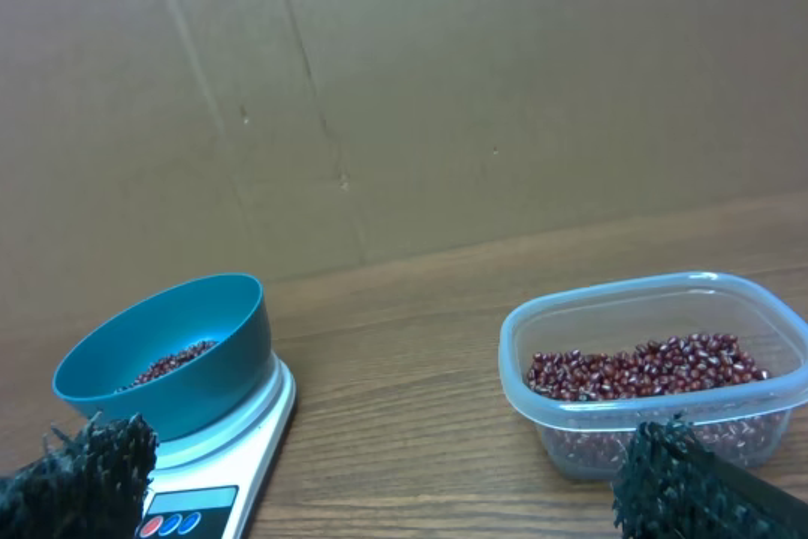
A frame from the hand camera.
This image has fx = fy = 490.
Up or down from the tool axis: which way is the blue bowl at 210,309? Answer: Move the gripper down.
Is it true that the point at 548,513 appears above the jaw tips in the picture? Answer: No.
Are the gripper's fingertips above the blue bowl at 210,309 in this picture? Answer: No.
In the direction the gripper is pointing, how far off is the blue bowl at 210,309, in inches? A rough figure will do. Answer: 13 in forward.
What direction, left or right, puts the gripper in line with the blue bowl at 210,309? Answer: It's left for the blue bowl at 210,309.
